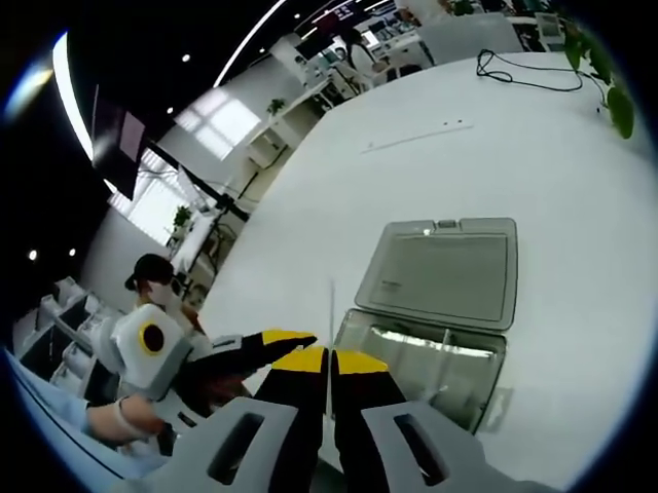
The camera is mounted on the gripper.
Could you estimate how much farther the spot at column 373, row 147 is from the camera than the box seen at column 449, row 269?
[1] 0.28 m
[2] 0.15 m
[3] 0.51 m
1
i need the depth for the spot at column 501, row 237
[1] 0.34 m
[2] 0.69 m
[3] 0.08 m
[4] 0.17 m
4
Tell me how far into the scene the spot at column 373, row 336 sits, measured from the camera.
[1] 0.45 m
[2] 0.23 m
2
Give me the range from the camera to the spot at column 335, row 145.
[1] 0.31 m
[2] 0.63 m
2
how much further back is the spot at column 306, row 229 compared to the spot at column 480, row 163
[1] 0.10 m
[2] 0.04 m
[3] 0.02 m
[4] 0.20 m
4
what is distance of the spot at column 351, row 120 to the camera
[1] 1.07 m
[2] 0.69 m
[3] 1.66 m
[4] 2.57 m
2
